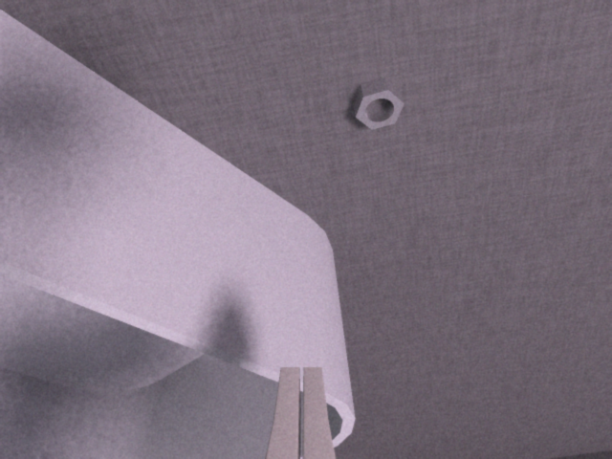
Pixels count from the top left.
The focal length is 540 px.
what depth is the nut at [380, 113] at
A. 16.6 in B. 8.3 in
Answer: B
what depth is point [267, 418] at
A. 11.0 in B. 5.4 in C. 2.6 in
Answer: A
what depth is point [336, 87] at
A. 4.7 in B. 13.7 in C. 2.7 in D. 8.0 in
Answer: D
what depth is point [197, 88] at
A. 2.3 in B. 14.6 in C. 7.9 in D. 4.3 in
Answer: C
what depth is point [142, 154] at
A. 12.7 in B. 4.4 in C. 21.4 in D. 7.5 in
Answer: D
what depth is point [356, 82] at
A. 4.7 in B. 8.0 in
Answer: B
